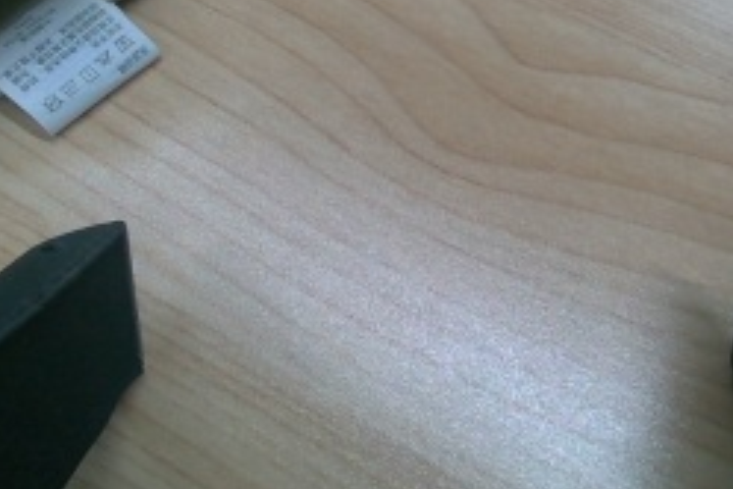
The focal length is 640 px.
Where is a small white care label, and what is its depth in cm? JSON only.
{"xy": [60, 60], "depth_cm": 12.0}
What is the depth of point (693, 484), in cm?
9.0
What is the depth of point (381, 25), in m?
0.13
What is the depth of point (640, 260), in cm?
10.6
